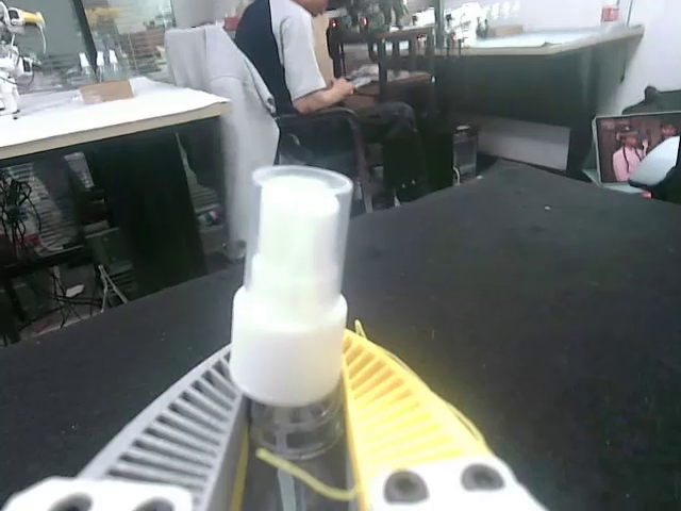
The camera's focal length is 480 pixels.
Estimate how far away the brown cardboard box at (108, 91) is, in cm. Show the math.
Real size ≈ 9.8 cm
Edges: (82, 95), (131, 88)
Apparent size = √((131 − 82)² + (95 − 88)²) = 49 px
Distance = focal length × real size ÷ apparent size = 480 × 9.8 ÷ 49 = 96.0 cm
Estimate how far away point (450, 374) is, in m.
0.257
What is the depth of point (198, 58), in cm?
113.7
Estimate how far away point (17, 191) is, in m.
1.087
